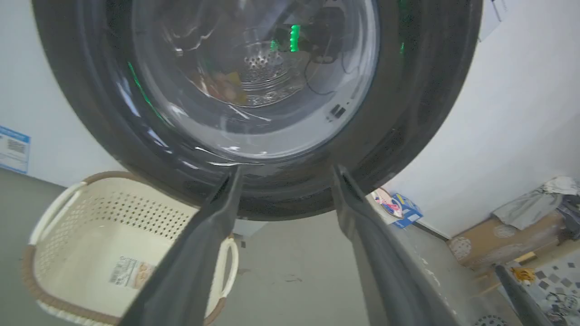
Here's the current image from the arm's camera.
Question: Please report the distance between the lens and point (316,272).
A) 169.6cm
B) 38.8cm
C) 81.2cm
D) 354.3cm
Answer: C

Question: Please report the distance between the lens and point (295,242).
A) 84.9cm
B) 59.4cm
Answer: A

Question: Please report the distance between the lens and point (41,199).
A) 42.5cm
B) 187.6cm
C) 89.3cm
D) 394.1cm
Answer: A

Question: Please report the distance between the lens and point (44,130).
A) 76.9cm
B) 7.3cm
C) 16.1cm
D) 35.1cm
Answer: D

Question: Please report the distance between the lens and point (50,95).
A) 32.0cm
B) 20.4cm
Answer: A

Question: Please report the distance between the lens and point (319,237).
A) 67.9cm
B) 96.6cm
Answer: B

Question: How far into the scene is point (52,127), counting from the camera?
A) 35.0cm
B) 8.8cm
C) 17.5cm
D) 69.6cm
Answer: A

